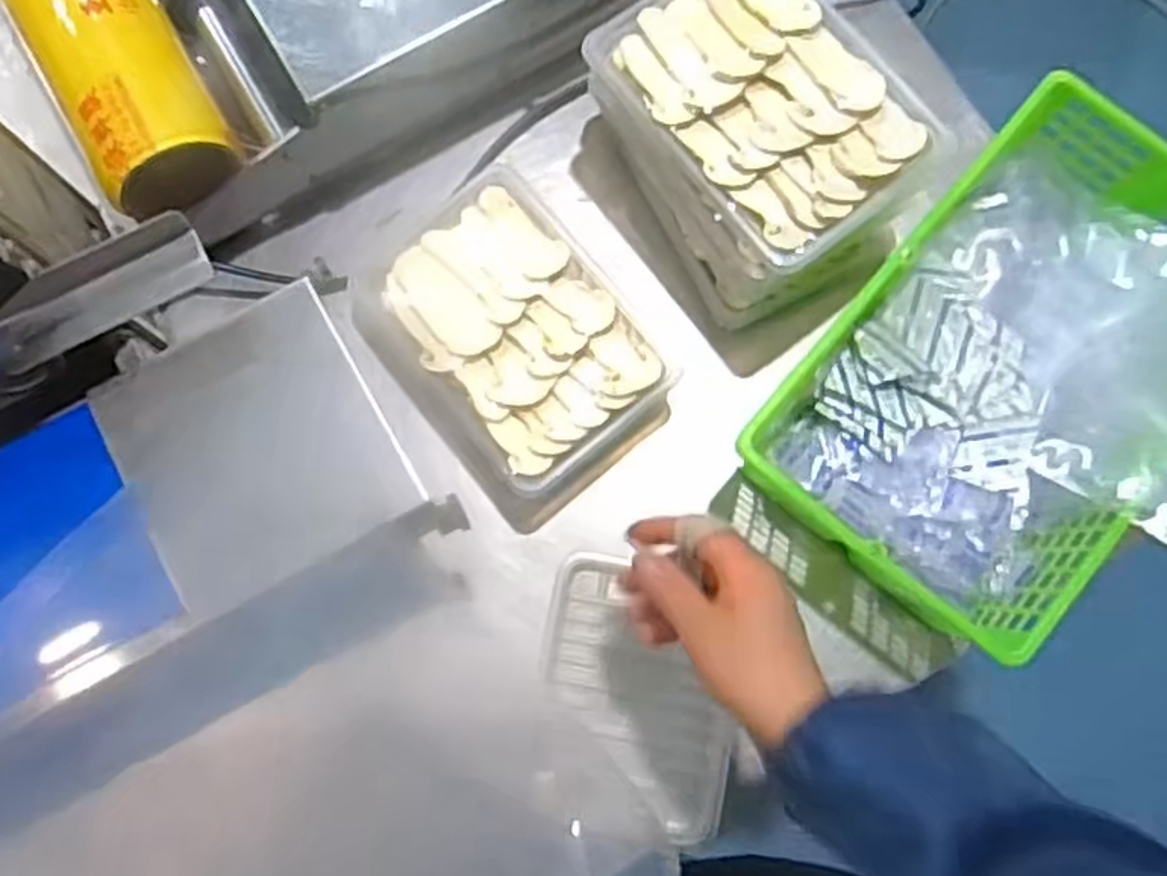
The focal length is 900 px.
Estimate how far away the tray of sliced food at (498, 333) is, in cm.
63.6
